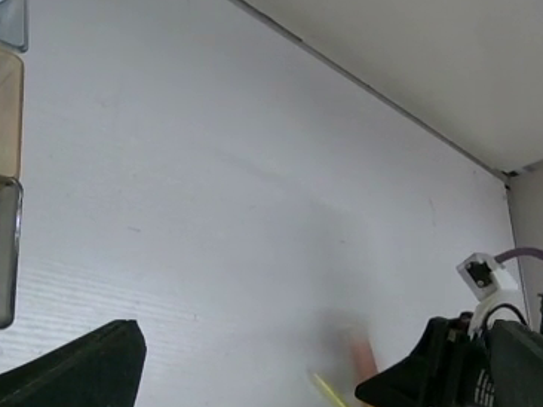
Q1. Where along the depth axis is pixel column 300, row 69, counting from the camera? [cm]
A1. 66.9 centimetres

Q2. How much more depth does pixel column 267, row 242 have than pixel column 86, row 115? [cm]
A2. 8.3 centimetres

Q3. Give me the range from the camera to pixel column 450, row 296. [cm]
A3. 73.5 centimetres

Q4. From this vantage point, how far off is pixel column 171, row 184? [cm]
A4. 48.7 centimetres

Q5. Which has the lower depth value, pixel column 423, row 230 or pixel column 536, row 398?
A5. Pixel column 536, row 398

